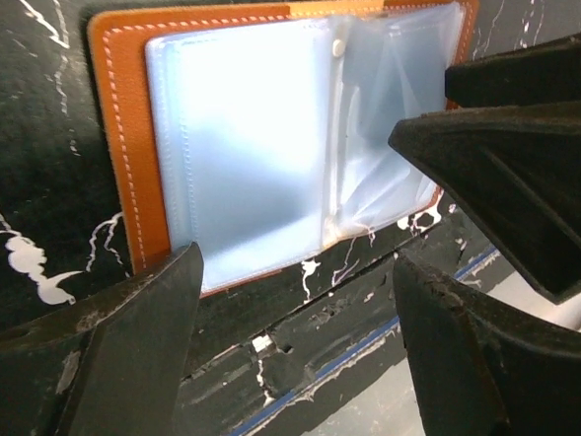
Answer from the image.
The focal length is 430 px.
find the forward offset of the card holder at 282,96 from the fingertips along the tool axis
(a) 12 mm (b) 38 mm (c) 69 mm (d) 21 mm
b
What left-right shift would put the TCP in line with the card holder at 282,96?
Left: 4 mm.
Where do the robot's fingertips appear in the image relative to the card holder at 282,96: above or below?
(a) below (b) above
a
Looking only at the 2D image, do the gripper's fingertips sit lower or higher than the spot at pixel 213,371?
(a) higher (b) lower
a
